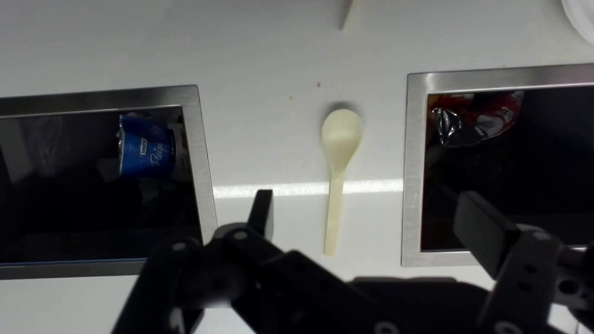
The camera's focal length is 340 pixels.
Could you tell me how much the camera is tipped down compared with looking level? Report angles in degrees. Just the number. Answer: 74
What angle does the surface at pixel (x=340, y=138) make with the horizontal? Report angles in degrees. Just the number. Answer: 9
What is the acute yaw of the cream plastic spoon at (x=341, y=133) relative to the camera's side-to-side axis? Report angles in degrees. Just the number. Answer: 89
